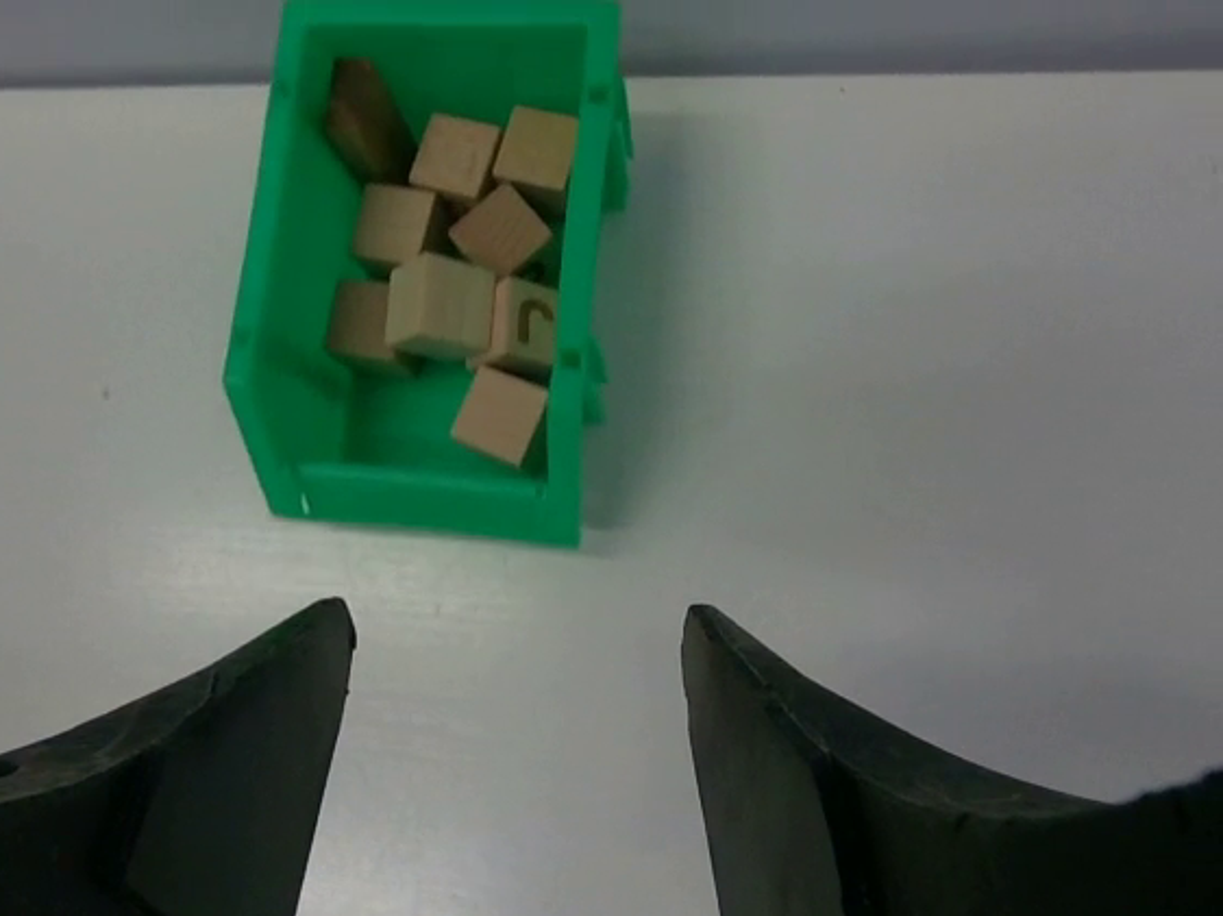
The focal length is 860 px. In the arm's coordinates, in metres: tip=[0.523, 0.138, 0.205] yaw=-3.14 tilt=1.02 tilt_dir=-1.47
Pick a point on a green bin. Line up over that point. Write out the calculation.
Green bin: at (418, 497)
Where the gripper would land: (612, 629)
Error right in the picture ~ -0.066 m
Error up in the picture ~ 0.047 m
Picture right, in the arm's axes = (cos(yaw), sin(yaw)) = (cos(-3.14), sin(-3.14)) = (-1.000, -0.002)
Picture up, in the arm's axes = (-sin(yaw), cos(yaw)) = (0.002, -1.000)
Move = error right * picture right + error up * picture up = -0.066 * (-1.000, -0.002) + 0.047 * (0.002, -1.000) = (0.066, -0.047) m
New position = tip + move = (0.523, 0.138) + (0.066, -0.047) = (0.589, 0.091) m
Distance to move = sqrt(0.066**2 + (-0.047)**2) = 0.081 m
Lined up already (within 0.02 m)? 0.081 >= 0.02, so no
